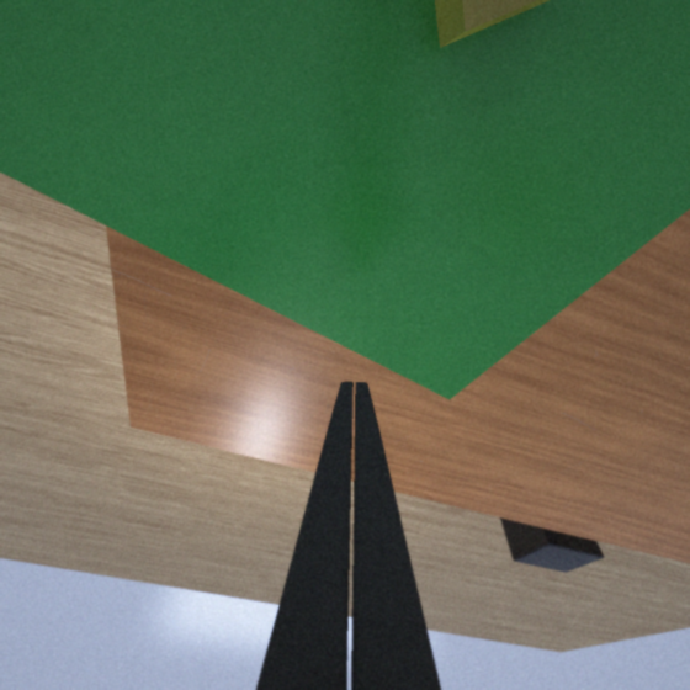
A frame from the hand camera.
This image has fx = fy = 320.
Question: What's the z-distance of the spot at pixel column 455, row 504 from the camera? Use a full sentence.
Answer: The camera sees the spot at pixel column 455, row 504 at a depth of 0.386m.

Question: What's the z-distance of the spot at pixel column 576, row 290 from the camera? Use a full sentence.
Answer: The camera sees the spot at pixel column 576, row 290 at a depth of 0.200m.

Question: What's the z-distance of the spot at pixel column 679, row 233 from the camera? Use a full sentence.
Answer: The camera sees the spot at pixel column 679, row 233 at a depth of 0.178m.

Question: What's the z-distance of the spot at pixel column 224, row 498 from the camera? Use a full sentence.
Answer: The camera sees the spot at pixel column 224, row 498 at a depth of 1.988m.

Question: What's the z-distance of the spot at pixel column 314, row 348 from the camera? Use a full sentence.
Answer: The camera sees the spot at pixel column 314, row 348 at a depth of 0.246m.

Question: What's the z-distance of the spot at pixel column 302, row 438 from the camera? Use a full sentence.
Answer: The camera sees the spot at pixel column 302, row 438 at a depth of 0.320m.

